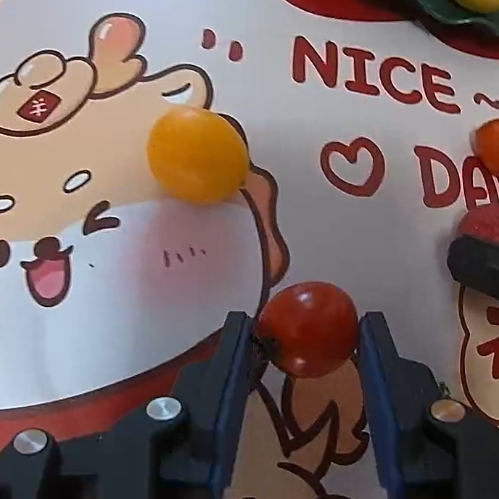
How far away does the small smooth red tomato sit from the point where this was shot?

0.115 meters

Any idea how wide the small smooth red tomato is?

0.027 meters

